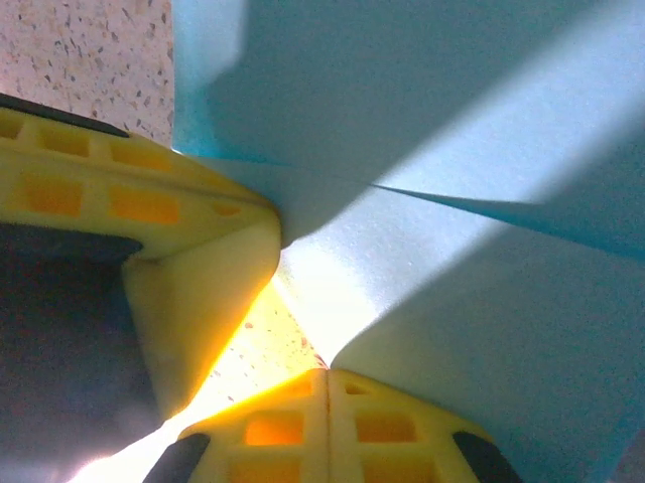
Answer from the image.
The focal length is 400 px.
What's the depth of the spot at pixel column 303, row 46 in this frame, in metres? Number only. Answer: 0.069
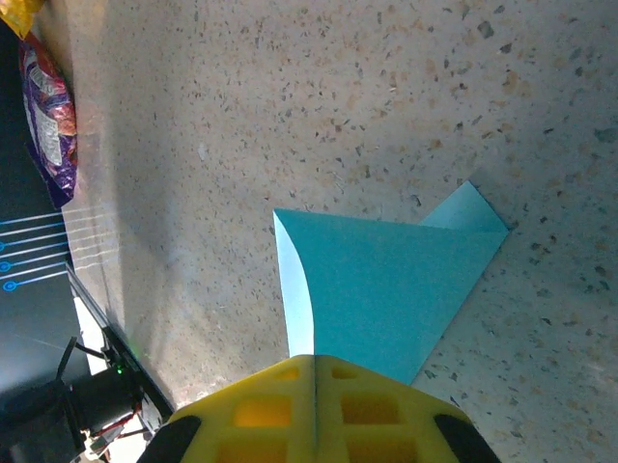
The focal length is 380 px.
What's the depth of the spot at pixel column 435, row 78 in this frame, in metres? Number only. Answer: 0.112
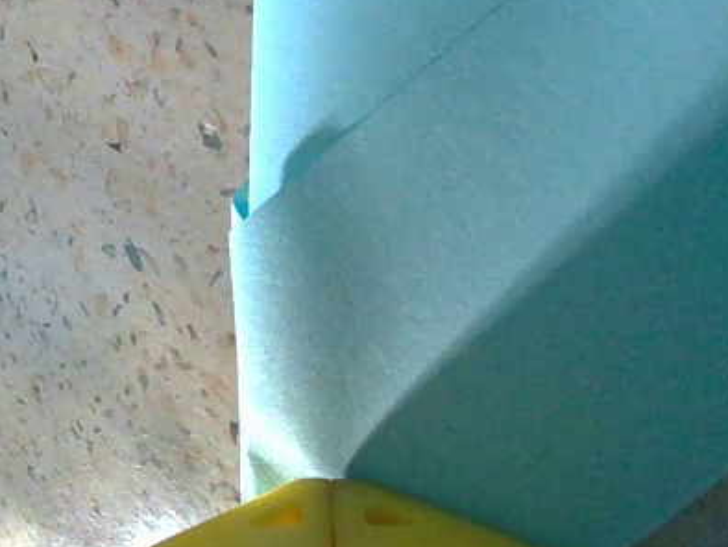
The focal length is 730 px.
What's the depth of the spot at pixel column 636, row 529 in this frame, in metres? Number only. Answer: 0.070
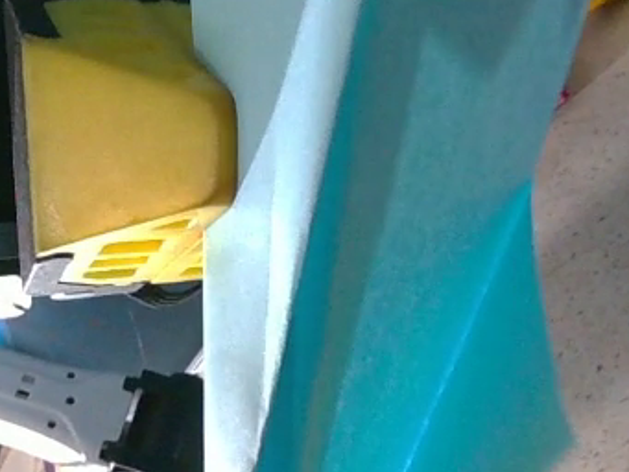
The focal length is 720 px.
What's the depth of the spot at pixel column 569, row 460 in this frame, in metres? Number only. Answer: 0.370
